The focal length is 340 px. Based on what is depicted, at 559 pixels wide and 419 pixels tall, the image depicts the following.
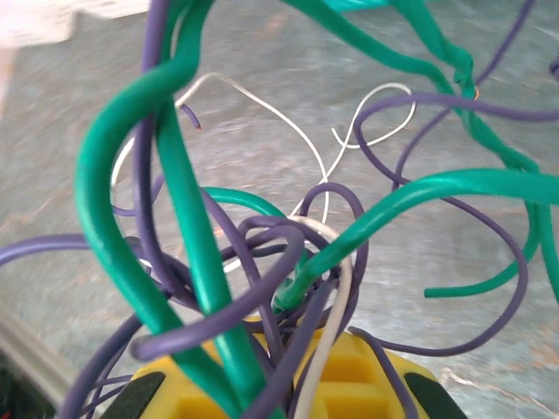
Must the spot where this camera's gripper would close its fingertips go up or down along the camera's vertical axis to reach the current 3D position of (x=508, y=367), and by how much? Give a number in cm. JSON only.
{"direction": "down", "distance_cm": 4.5}

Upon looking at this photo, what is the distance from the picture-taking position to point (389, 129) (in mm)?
216

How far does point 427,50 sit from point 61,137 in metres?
0.45

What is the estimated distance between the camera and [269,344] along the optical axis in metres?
0.07

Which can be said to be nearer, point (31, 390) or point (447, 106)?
point (447, 106)

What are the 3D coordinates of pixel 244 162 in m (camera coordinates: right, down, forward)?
(-0.030, -0.035, 0.274)

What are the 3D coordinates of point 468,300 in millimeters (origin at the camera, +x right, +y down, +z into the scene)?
(99, 50, 180)

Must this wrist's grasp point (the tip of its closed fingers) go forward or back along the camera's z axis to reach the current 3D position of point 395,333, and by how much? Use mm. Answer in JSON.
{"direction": "forward", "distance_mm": 104}

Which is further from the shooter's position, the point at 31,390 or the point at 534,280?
the point at 31,390

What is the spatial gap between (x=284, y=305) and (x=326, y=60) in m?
0.21

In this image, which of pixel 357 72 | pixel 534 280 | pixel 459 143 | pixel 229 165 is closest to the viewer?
pixel 534 280

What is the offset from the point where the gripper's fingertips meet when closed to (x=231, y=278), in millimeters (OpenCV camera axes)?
(-40, 20, 170)

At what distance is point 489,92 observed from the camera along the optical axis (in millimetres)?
189

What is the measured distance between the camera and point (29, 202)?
1.523ft

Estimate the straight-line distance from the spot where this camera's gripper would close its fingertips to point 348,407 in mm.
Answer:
36

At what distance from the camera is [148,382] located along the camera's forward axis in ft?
0.20

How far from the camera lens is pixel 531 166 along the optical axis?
17.2cm

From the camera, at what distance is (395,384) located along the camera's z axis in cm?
6.0

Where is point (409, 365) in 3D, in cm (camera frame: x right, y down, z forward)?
(2.5, 3.1, 6.7)

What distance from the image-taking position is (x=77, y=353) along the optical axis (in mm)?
356

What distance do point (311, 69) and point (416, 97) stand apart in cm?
8.4

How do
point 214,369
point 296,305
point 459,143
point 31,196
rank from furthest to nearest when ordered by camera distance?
1. point 31,196
2. point 459,143
3. point 296,305
4. point 214,369

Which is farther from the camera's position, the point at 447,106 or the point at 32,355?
the point at 32,355

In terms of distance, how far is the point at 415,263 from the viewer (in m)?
0.20

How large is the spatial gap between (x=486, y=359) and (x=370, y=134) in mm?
142

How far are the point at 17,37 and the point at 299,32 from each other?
442 mm
